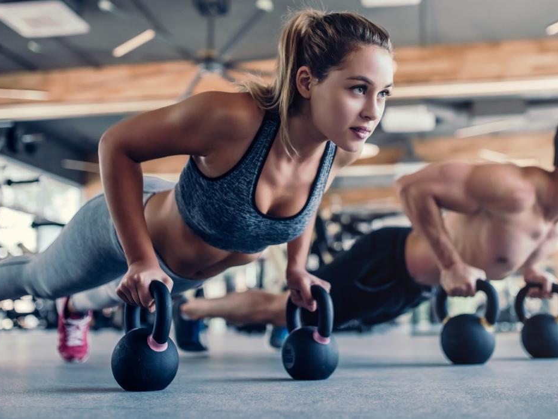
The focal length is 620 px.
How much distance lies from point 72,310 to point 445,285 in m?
1.24

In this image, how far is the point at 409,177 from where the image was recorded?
2087 mm

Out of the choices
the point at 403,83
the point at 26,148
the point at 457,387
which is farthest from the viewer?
the point at 403,83

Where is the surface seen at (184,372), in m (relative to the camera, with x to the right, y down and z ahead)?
(-0.24, 0.42, 1.61)

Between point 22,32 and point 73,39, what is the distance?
44 cm

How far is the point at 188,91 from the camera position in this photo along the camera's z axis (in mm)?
4911

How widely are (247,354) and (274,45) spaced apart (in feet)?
12.8

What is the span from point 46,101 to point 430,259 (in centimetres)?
521

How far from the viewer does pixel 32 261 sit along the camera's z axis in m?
1.71

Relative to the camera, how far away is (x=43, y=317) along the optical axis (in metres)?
5.01

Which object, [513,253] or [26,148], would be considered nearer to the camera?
[513,253]

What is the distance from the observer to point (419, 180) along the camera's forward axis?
6.70 feet

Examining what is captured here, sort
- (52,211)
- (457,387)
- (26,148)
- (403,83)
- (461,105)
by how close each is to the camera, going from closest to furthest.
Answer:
(457,387) < (26,148) < (403,83) < (461,105) < (52,211)

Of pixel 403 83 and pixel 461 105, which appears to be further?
pixel 461 105

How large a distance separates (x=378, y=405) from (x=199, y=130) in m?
0.62

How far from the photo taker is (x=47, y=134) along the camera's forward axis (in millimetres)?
8776

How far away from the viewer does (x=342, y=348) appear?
10.2 ft

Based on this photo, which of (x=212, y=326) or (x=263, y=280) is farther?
(x=212, y=326)

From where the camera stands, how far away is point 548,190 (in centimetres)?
199

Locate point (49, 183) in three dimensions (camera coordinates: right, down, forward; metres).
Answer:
(-3.30, -0.37, 9.08)

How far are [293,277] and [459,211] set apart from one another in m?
0.79

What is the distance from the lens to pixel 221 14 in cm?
497

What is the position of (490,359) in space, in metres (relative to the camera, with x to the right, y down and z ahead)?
(0.69, 0.49, 2.00)
